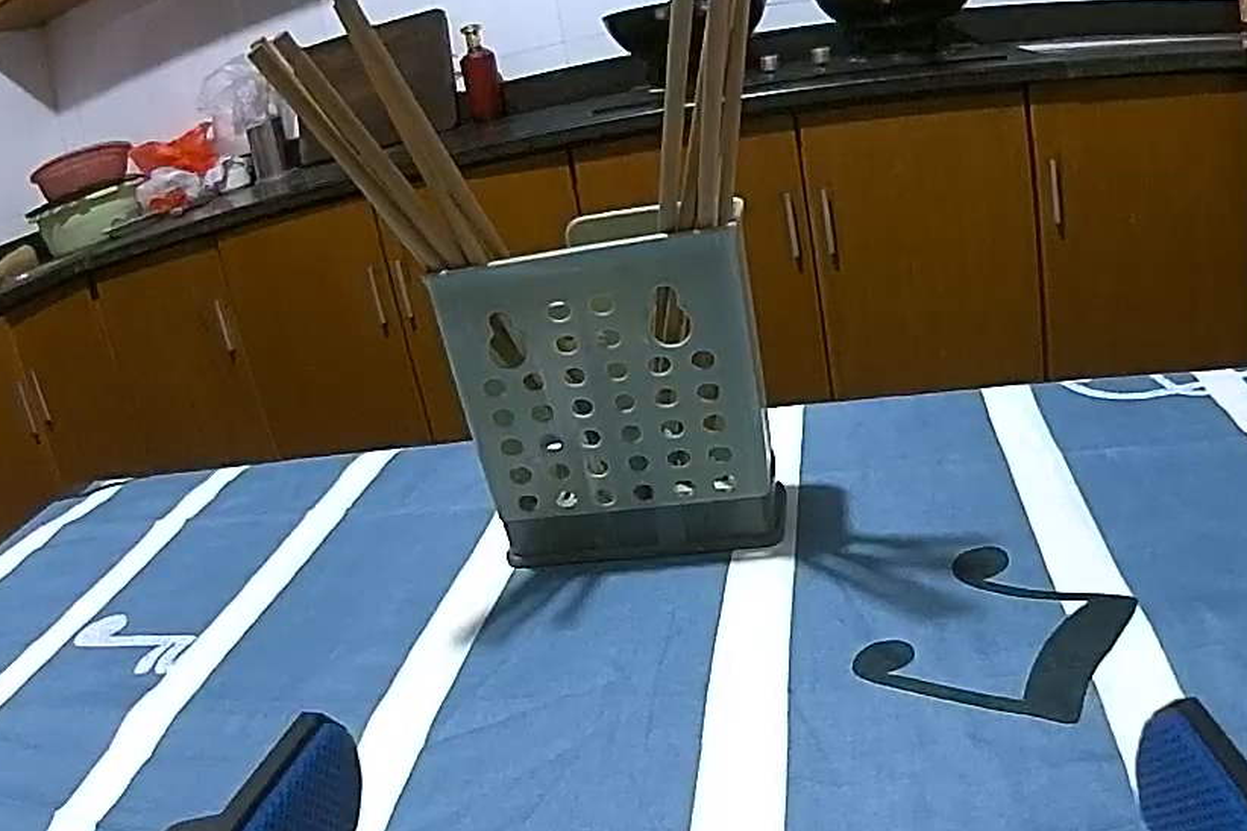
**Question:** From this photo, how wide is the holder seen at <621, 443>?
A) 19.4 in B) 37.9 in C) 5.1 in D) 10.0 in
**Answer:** C) 5.1 in

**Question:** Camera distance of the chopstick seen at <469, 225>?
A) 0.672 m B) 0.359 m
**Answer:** B) 0.359 m

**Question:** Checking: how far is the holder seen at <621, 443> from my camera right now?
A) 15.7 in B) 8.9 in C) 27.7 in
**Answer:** A) 15.7 in

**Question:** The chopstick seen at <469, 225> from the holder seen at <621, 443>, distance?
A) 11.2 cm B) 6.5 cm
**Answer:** A) 11.2 cm

